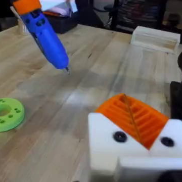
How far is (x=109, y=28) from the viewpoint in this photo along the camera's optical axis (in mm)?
1882

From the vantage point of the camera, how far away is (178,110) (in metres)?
0.444

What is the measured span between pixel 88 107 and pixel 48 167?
0.176 m

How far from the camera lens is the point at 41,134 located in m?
0.356

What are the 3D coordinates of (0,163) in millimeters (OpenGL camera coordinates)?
(-150, -121, -296)

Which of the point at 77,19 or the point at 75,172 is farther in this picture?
the point at 77,19

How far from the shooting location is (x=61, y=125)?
1.251 feet

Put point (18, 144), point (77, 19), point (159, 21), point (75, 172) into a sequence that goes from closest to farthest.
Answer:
point (75, 172) < point (18, 144) < point (77, 19) < point (159, 21)

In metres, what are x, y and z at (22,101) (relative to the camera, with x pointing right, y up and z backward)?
(-0.162, -0.025, -0.429)

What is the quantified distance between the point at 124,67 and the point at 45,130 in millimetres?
369

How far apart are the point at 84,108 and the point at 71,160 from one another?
0.464ft

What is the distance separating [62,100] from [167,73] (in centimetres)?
37.5

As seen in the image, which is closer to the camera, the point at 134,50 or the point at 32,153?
the point at 32,153

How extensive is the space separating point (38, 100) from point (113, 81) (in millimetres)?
229

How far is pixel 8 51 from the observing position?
2.070 ft

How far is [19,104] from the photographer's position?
15.31 inches

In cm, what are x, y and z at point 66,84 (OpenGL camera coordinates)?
(-6.8, 1.8, -50.8)

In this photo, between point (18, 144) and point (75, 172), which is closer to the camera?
point (75, 172)

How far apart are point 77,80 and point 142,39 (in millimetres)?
424

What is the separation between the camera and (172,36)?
812 mm

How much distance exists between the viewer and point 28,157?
31.3 cm

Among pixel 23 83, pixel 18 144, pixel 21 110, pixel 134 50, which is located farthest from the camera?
pixel 134 50

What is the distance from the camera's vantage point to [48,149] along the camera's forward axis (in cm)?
33.0
